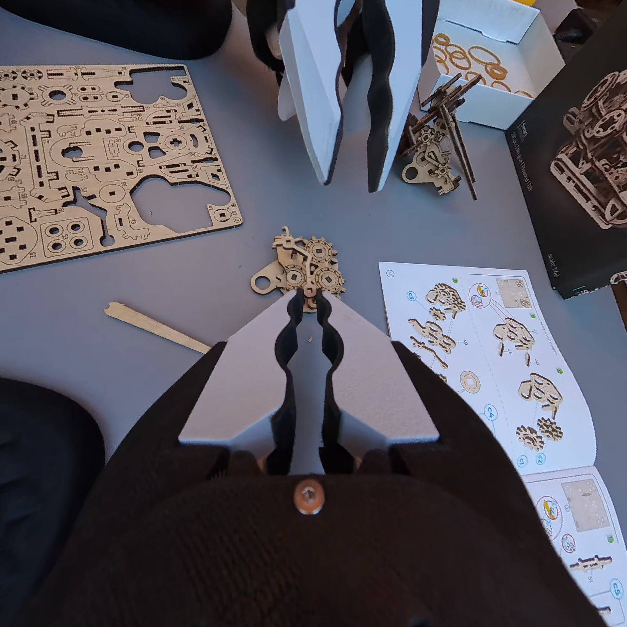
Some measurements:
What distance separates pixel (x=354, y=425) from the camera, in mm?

approximately 68 millimeters

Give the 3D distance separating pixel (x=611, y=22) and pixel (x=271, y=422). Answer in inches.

approximately 14.5 inches

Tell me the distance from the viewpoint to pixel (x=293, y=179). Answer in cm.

approximately 21.3 centimeters

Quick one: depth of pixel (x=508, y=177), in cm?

approximately 26.9 centimeters

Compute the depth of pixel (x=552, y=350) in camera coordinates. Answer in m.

approximately 0.207 meters

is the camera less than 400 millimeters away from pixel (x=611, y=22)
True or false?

true

